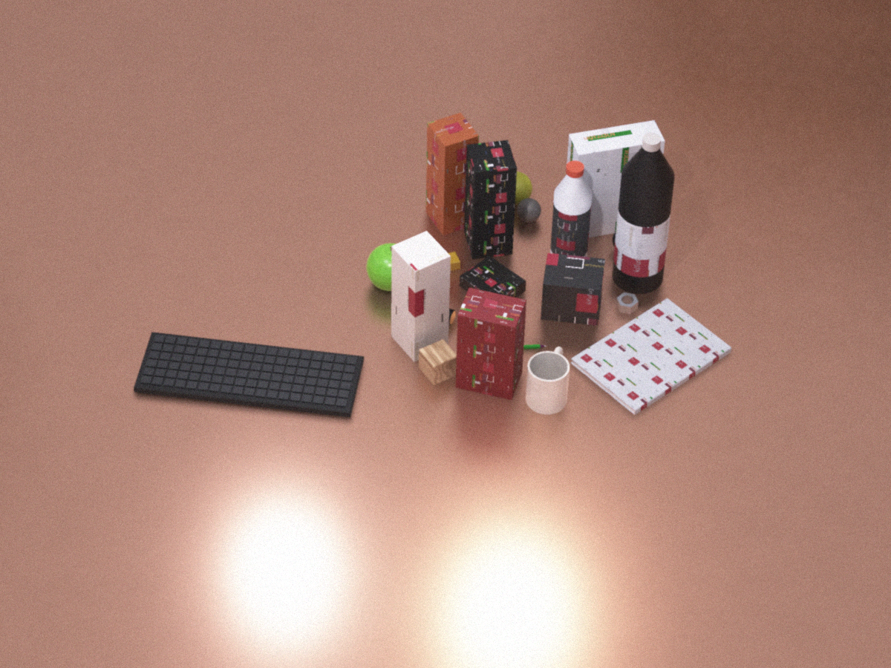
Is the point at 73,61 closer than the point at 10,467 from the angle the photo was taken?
No

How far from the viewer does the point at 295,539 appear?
11.998 feet

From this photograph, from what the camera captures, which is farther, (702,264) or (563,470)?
(702,264)

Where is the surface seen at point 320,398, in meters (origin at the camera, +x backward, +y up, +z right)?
(-3.842, -0.105, -0.203)

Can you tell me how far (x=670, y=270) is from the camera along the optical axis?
4.093 m

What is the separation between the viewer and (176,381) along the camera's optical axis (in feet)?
12.676

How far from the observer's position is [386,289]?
4.016 meters

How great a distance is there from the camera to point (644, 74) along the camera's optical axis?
4467 millimetres

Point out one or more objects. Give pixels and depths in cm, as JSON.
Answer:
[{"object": "box", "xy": [490, 199], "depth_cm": 401.1}]

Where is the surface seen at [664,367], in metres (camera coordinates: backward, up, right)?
(-3.915, -0.055, 0.361)

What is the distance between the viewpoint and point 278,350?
12.866 feet

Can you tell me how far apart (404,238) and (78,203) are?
581 millimetres

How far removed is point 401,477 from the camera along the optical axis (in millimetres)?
3749

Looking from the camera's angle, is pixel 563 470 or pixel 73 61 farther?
pixel 73 61

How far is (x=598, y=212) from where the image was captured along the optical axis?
411.0 centimetres

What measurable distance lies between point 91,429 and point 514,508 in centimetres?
69.4

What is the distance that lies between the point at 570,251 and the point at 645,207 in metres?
0.209

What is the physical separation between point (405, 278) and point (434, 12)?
36.83 inches
